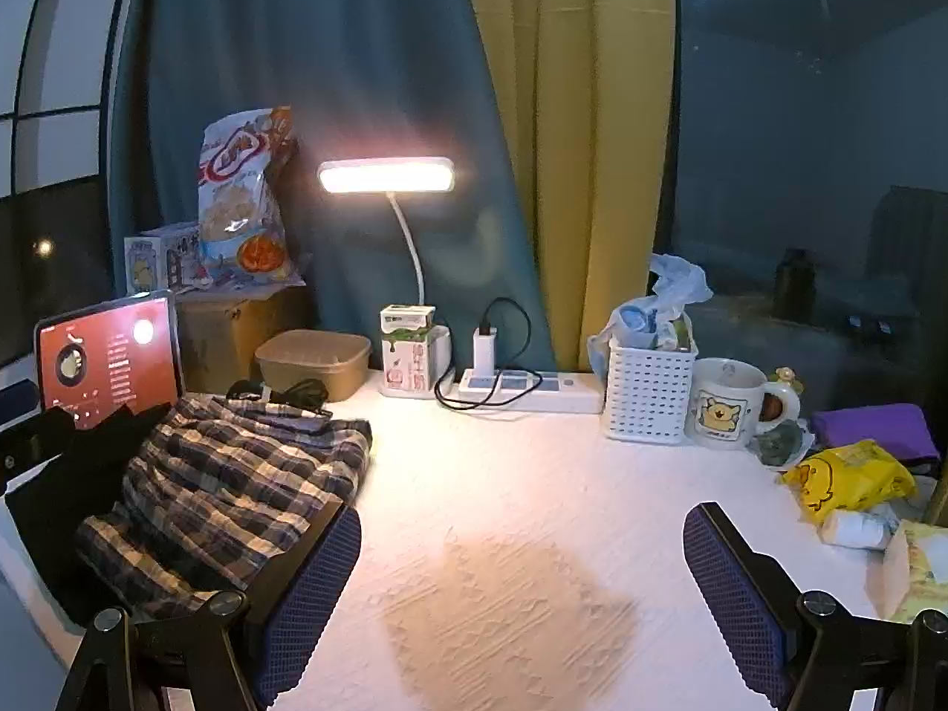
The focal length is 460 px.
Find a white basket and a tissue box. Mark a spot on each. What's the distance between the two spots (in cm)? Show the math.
White basket: at (648, 387), depth ≈ 49.0 cm
Tissue box: at (161, 256), depth ≈ 51.0 cm
Difference across the image ≈ 70.9 cm
Depth difference = 51.0 - 49.0 = 2.0 cm
Straight-line distance = sqrt(difference across the image^2 + depth difference^2) = sqrt(70.9^2 + 2.0^2) = 70.9 cm
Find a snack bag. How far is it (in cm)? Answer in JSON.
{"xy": [851, 478], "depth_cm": 34.9}
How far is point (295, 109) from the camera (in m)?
0.494
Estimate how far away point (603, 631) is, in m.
0.288
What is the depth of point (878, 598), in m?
0.269
